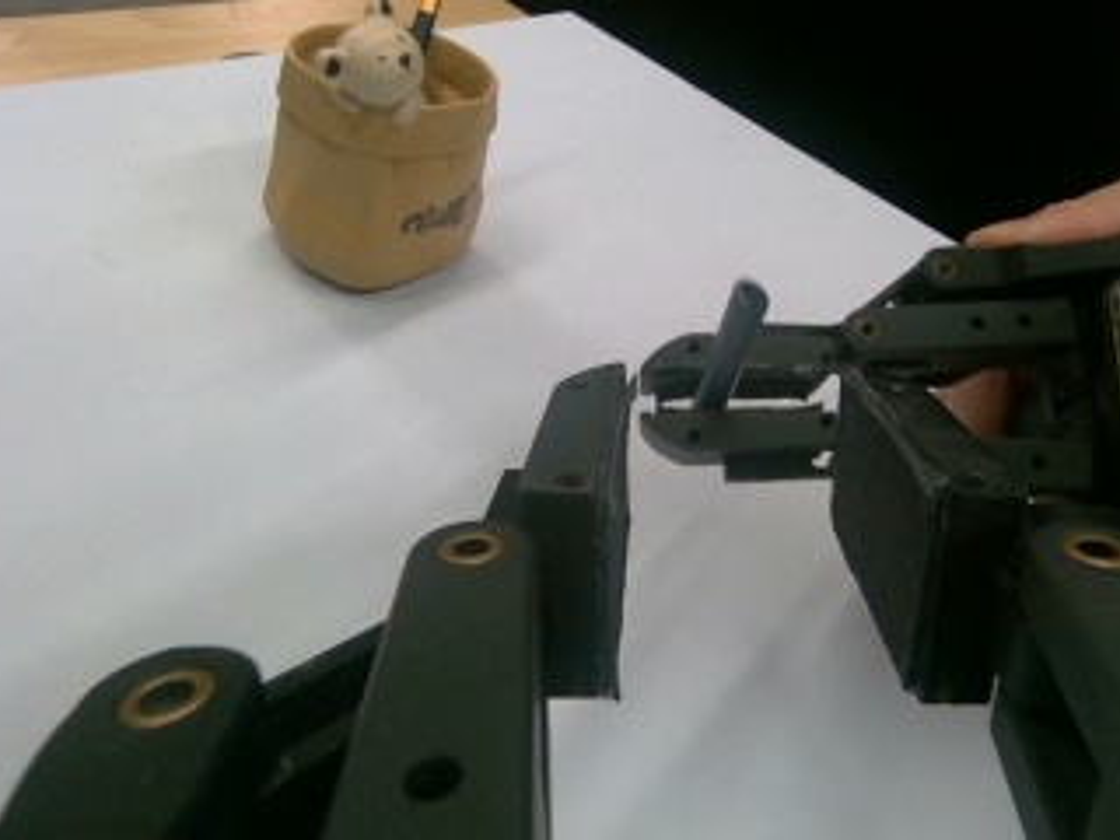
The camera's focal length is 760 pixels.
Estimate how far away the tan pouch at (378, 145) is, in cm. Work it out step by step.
Actual span ~ 7.4 cm
Edges: (275, 133), (483, 158)
Span in the image = sqrt((483 - 275)**2 + (158 - 133)**2) = 209 px
Distance from the camera = focal length * actual span / span in the image = 760 * 7.4 / 209 = 26.9 cm
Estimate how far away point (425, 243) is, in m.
0.297
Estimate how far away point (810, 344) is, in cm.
15.6
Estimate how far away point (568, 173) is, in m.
0.413
